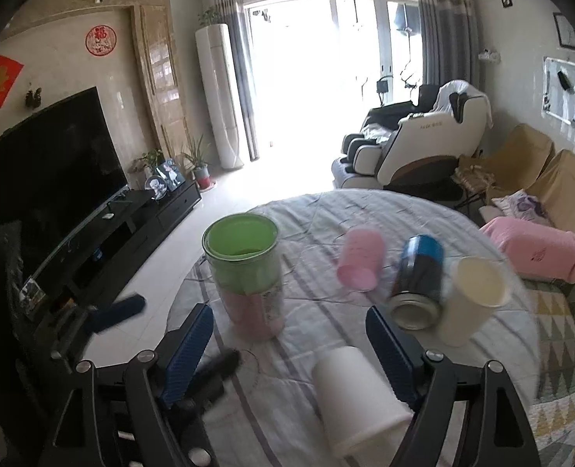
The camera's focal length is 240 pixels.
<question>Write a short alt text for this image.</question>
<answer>Cups and cans on a glossy table in a living room, seen past a black gripper.</answer>
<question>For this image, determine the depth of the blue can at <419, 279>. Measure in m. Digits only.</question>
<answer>0.22</answer>
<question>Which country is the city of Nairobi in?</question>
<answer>Kenya</answer>
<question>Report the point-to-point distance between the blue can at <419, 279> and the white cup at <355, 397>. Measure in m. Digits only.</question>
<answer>0.14</answer>
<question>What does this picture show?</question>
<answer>A black gripper reaches over a shiny table holding several cups and can-like objects, with a living room behind it.</answer>
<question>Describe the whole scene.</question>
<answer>Several cups and can-like objects, including green, pink, dark blue and pale ones, sit on a glossy table in front of a black gripper. Behind the table is a living room with a large dark TV on the left, a black and white armchair near a bright window, and brown seating on the right.</answer>
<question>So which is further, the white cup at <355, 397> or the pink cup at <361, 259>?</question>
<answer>pink cup</answer>
